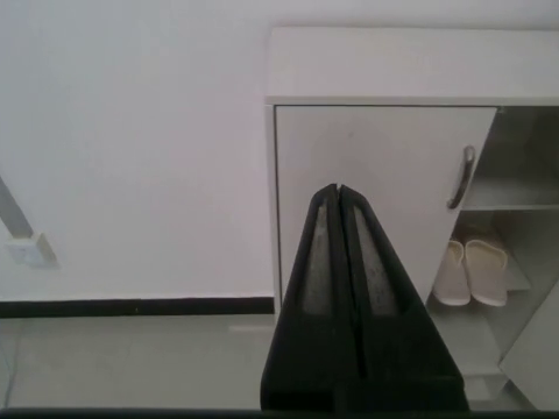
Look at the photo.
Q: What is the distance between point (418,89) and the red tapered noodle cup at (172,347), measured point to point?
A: I can't answer that: there isn't a red tapered noodle cup in the photo.
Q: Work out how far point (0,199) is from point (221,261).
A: Roughly 445 mm in a straight line.
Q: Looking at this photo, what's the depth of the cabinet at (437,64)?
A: Somewhere near 424 mm.
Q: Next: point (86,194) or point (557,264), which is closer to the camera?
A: The closer one is point (557,264).
